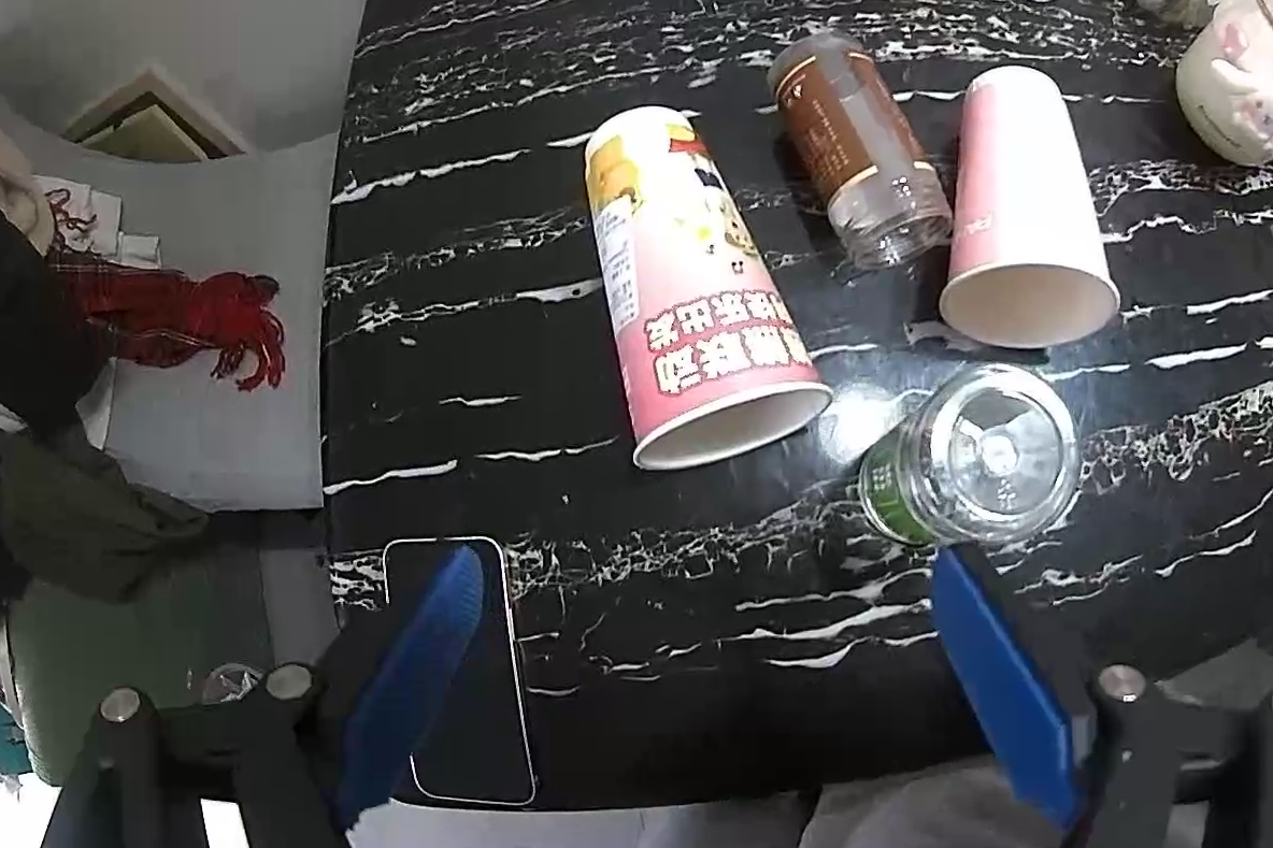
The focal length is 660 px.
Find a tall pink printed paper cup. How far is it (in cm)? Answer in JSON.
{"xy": [716, 365], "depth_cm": 25.5}
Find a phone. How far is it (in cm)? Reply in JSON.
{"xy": [477, 759], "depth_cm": 29.0}
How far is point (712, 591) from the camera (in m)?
0.314
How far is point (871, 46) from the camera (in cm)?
39.3
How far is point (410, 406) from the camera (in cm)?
34.9
